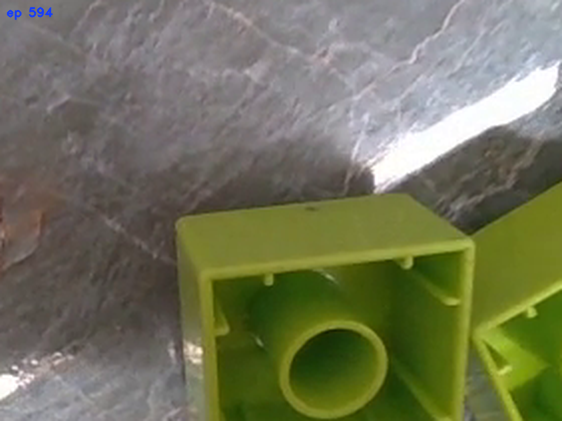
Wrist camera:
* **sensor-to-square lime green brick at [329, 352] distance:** 10.1 cm
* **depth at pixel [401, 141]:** 11.2 cm
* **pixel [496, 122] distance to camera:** 11.5 cm
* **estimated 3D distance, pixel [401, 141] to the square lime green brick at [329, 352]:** 3.1 cm
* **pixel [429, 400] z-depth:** 10.1 cm
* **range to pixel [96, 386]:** 11.1 cm
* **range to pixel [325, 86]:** 10.7 cm
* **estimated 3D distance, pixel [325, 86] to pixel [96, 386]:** 5.3 cm
